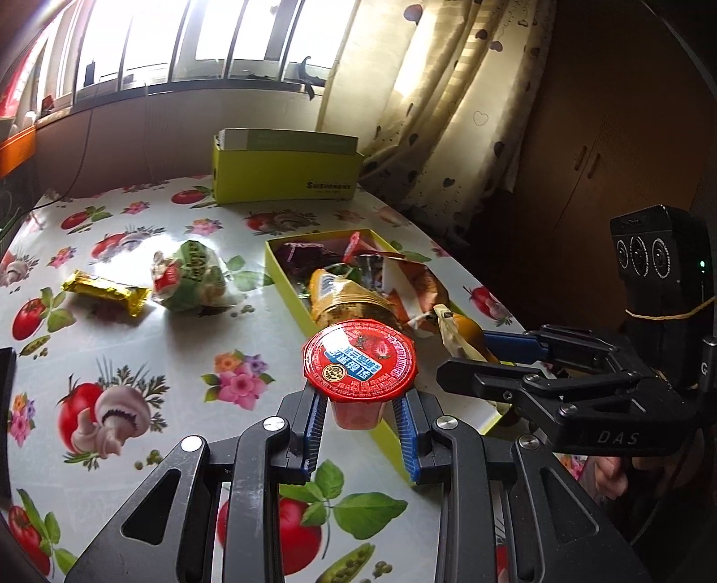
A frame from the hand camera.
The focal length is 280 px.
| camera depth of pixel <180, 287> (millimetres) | 209 |
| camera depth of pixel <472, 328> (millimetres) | 135 |
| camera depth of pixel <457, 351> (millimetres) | 132 |
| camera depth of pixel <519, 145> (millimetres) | 752 |
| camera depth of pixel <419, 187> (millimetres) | 857 |
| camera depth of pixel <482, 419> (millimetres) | 223 |
